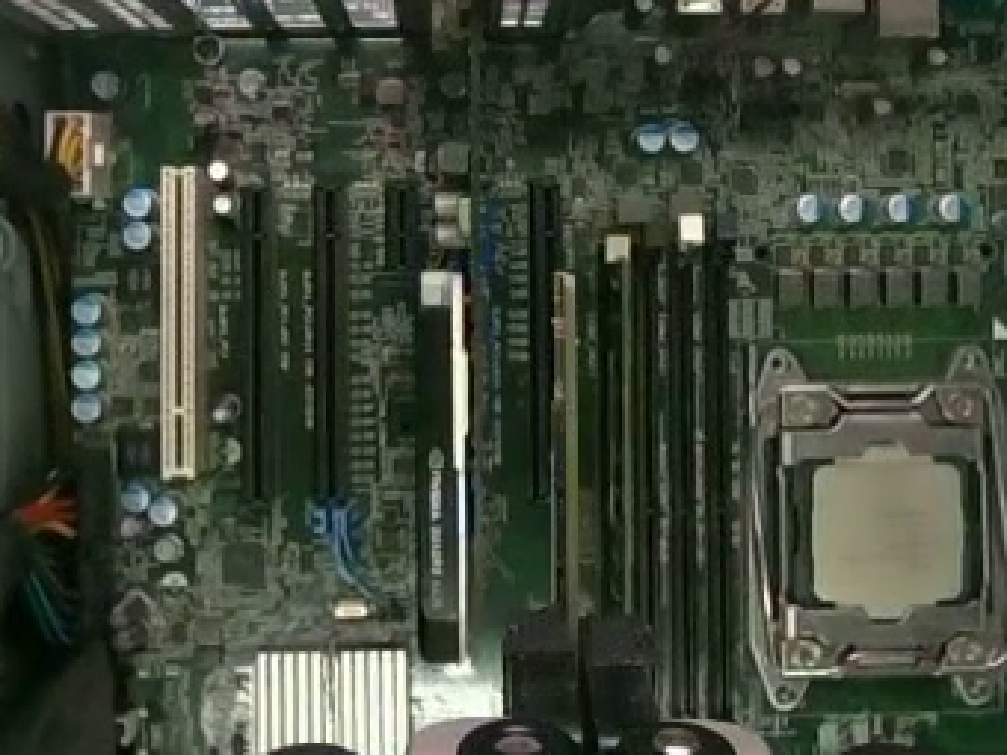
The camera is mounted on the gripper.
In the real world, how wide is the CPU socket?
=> approx. 7.3 centimeters
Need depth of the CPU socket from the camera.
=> approx. 33.1 centimeters
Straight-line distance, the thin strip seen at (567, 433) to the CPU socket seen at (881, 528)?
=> approx. 9.2 centimeters
